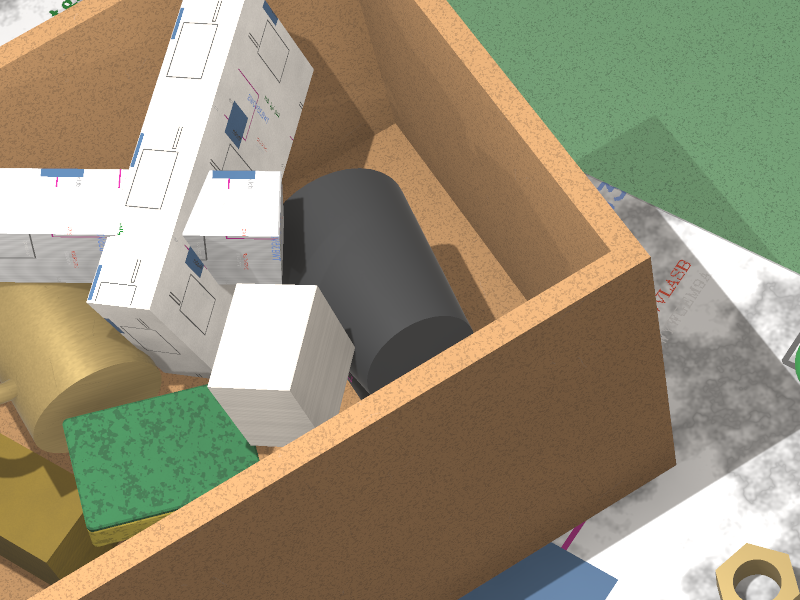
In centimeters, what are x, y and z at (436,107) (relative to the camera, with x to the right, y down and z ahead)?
(2.0, -10.5, 112.3)

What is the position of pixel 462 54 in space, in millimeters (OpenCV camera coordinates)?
(31, -120, 1008)

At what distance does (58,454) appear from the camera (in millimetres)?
1185

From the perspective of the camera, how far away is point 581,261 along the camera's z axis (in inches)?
39.51

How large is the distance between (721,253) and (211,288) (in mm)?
315

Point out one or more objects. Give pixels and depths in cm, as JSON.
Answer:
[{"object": "block", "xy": [280, 362], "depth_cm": 95.8}, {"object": "cup", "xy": [372, 272], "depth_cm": 102.8}]

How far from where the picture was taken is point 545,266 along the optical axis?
3.565 ft

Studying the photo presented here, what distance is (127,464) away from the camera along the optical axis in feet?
3.342

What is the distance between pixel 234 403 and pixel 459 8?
157.2cm

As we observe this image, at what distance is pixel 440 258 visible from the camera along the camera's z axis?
1.208 meters

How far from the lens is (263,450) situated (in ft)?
3.819

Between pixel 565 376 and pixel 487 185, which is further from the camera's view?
pixel 487 185

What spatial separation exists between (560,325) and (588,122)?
4.782 feet

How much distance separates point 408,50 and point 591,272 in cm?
22.8

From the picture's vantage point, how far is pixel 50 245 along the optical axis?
39.78 inches

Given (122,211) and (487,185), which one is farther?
(487,185)

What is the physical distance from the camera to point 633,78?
7.846 feet

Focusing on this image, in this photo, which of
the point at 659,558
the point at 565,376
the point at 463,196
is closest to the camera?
the point at 565,376
